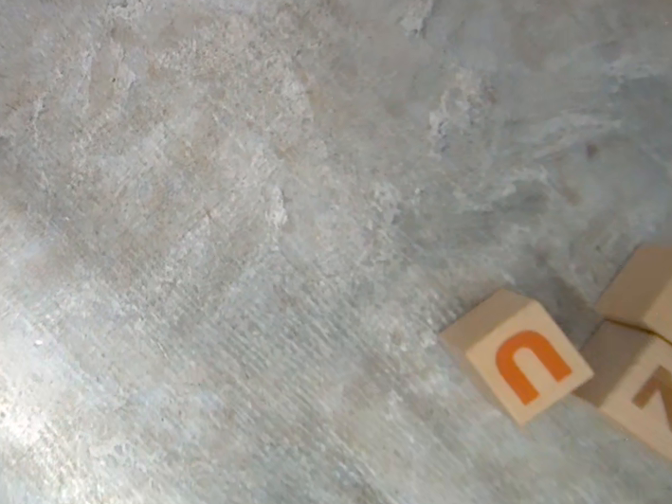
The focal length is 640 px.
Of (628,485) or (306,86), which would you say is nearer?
(306,86)

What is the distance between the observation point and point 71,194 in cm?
25.5

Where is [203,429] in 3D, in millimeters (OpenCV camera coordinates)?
(-56, 70, 271)

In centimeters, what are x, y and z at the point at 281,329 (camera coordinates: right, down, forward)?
(-2.4, 2.9, 27.4)

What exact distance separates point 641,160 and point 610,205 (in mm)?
19

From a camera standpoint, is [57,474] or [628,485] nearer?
[57,474]

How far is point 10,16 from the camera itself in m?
0.24

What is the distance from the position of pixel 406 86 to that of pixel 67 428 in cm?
19.4

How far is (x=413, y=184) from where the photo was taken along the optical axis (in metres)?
0.28

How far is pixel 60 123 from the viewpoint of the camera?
0.827 feet

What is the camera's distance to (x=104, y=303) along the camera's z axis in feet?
0.85

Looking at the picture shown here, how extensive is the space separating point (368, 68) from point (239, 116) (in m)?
0.05

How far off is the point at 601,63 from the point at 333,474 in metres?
0.18

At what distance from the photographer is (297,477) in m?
0.28

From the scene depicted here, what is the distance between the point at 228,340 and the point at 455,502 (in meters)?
0.10

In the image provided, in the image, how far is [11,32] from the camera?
0.24 meters

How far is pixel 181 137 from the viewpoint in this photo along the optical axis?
0.857 feet

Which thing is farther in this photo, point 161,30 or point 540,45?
point 540,45

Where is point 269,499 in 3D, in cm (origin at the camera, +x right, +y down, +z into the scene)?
(-2.9, 9.5, 27.8)

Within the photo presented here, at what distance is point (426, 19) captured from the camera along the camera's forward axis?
274 mm

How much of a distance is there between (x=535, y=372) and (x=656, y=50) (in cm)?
12.3
